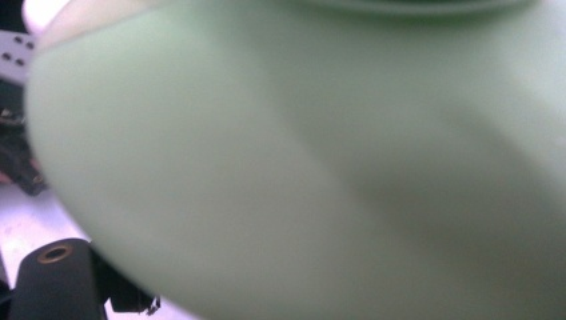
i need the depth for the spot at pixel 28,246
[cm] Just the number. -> 25.0
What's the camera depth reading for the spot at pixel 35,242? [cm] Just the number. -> 25.2
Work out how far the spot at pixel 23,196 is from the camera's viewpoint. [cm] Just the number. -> 27.7
